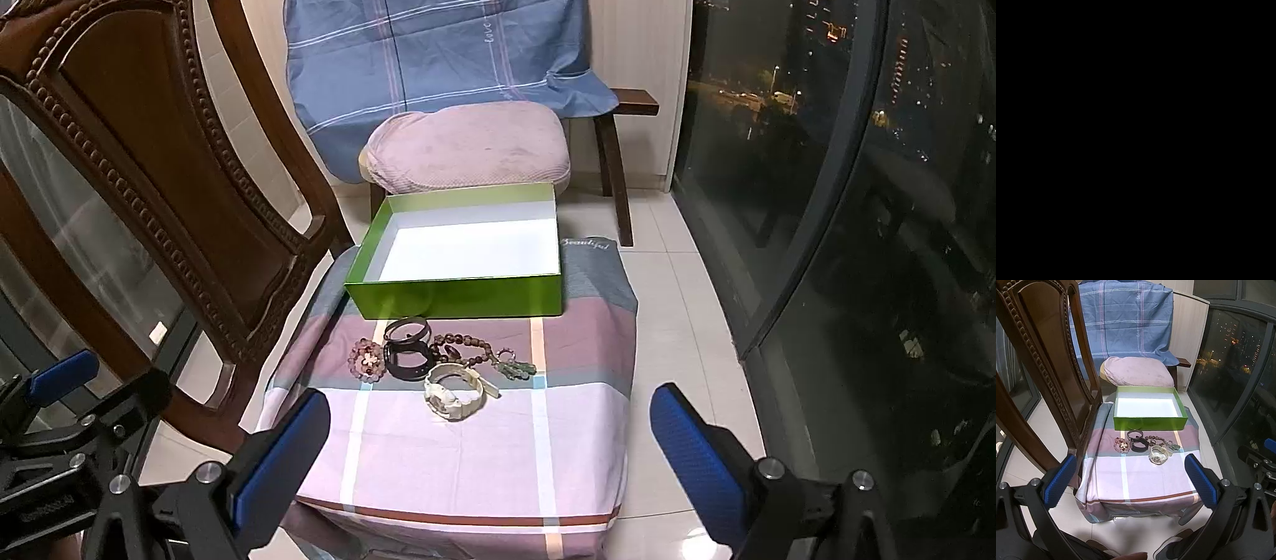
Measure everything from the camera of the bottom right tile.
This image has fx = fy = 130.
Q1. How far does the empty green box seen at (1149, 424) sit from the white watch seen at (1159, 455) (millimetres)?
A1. 118

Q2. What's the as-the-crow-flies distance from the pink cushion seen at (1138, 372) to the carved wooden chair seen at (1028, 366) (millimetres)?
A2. 573

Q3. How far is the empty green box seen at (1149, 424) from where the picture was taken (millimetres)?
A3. 478

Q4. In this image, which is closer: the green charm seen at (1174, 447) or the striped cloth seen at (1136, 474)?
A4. striped cloth

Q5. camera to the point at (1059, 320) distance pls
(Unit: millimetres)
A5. 211

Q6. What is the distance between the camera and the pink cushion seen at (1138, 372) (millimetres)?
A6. 672

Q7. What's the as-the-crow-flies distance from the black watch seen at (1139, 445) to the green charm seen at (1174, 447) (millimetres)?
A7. 127

